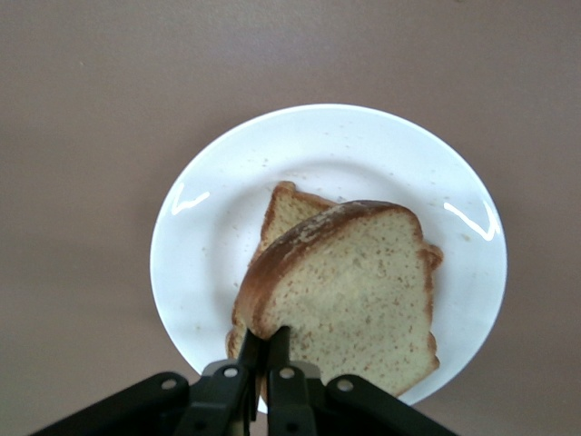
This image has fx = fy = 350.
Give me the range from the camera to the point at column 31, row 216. ~10.0 in
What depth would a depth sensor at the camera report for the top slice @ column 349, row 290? ~6.1 in
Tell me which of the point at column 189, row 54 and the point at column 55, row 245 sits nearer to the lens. The point at column 189, row 54
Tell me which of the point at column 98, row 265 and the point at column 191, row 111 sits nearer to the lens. The point at column 191, row 111
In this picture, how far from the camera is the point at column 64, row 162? ~9.4 in
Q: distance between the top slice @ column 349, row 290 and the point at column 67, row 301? ~9.3 in
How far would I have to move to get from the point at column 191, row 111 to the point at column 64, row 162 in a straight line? ~3.8 in
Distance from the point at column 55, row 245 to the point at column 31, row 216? ~1.0 in
